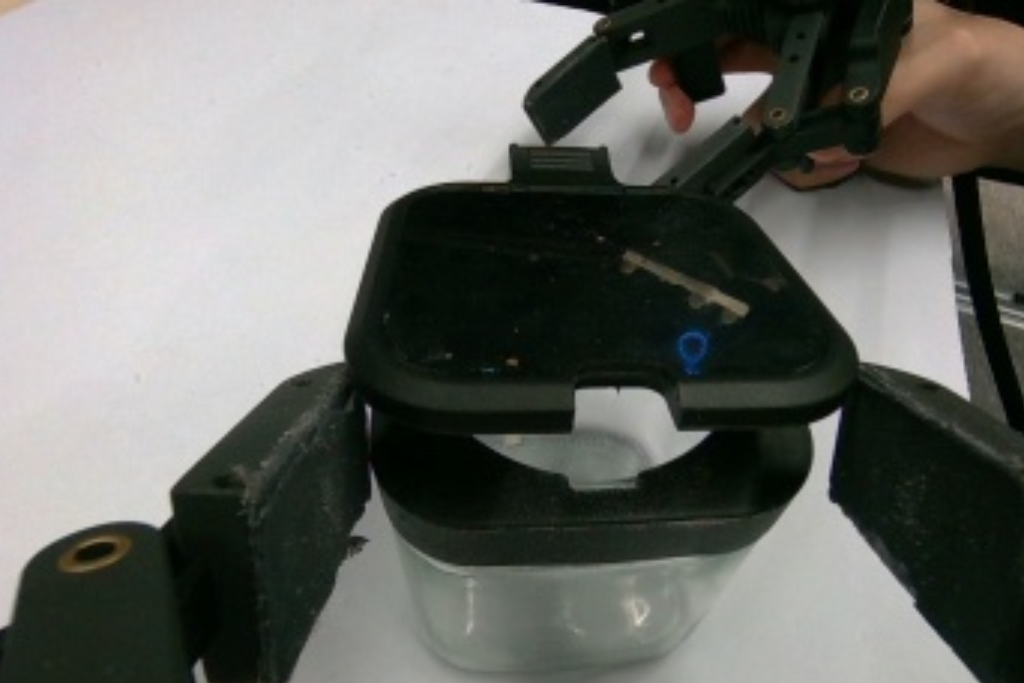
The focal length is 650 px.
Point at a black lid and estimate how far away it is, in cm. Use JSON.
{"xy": [555, 283], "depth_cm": 9.3}
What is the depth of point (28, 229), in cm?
25.0
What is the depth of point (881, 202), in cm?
29.2
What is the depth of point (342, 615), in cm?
16.4
